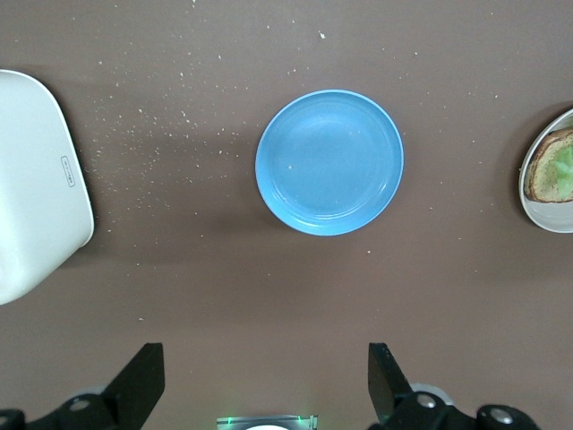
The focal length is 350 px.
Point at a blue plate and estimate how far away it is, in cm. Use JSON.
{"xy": [330, 161], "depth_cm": 47.9}
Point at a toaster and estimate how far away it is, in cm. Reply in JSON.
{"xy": [32, 189], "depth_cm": 35.4}
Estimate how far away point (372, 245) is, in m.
0.542
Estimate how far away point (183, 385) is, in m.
0.621
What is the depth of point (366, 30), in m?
0.427
